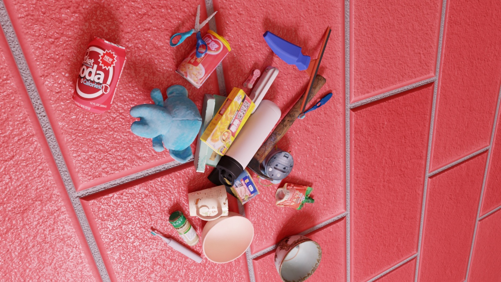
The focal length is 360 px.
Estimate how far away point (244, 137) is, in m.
0.888
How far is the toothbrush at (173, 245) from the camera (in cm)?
98.4
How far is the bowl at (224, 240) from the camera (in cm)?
100.6
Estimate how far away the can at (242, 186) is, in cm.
97.5
